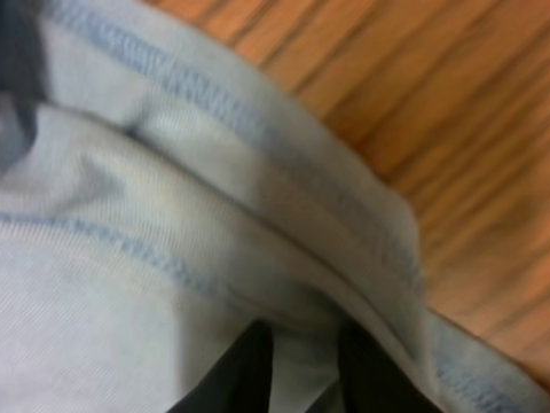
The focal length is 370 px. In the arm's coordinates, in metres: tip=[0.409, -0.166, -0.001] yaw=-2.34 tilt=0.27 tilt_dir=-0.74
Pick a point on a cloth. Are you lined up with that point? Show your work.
Cloth: at (166, 213)
Going straight down, the gripper lands at: (304, 333)
Error right in the picture: about -0.035 m
Error up in the picture: about 0.032 m
Picture right, in the arm's axes = (cos(yaw), sin(yaw)) = (cos(-2.34), sin(-2.34)) = (-0.696, -0.718)
Picture up, in the arm's axes = (-sin(yaw), cos(yaw)) = (0.718, -0.696)
Move = error right * picture right + error up * picture up = -0.035 * (-0.696, -0.718) + 0.032 * (0.718, -0.696) = (0.047, 0.003) m
Target = tip + move = (0.409, -0.166) + (0.047, 0.003) = (0.456, -0.163) m
Length of the move = sqrt(0.047^2 + 0.003^2) = 0.047 m
Lined up (within 0.02 m)? 0.047 >= 0.02, so no
